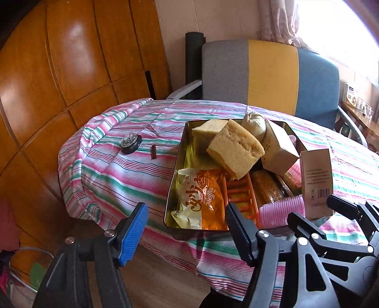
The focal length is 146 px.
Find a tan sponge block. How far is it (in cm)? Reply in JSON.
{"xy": [234, 151], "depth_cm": 18.2}
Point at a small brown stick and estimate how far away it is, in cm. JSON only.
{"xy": [153, 151], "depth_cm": 37.0}
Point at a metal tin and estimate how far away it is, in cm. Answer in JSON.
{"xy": [174, 190], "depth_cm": 21.7}
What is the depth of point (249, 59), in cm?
74.1
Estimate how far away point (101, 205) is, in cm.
31.1
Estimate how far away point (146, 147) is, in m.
0.398
